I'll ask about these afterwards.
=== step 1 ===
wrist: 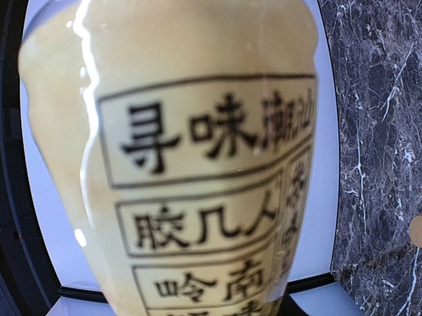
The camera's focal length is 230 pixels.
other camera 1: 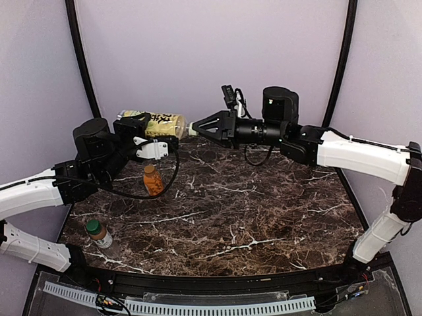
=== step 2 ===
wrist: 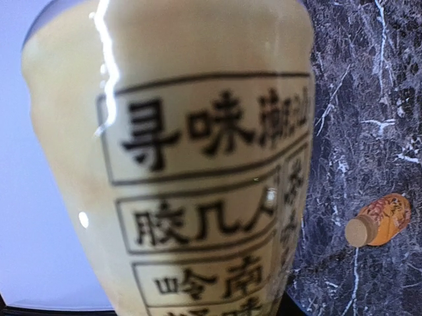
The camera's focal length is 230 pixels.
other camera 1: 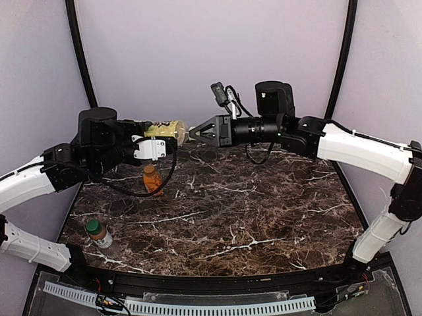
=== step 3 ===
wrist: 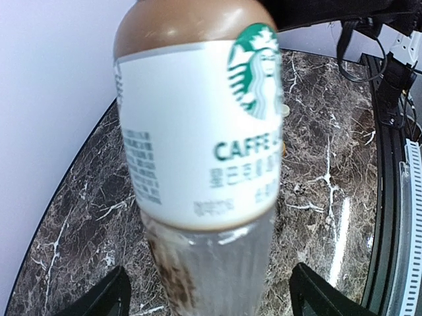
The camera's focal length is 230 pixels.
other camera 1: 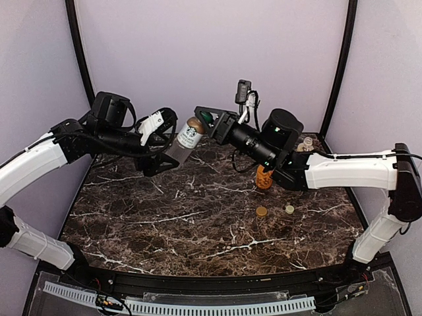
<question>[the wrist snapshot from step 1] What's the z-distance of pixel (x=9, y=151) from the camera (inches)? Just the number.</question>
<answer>51</answer>
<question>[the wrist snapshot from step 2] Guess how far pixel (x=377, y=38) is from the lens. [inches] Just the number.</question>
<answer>10</answer>
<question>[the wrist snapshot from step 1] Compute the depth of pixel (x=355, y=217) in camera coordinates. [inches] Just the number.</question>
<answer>18</answer>
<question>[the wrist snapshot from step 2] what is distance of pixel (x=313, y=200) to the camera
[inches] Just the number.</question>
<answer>18</answer>
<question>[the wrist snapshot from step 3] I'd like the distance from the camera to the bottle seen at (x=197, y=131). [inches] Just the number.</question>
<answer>2</answer>
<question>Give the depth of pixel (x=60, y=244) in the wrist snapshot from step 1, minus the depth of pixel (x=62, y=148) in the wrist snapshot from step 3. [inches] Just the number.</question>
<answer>3</answer>
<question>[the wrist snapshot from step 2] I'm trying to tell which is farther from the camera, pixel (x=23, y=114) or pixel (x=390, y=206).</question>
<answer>pixel (x=23, y=114)</answer>
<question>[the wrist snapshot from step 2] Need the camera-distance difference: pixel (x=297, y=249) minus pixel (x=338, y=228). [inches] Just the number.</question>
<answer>6</answer>
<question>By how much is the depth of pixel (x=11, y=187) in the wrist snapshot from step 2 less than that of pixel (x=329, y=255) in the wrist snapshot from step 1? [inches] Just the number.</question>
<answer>6</answer>
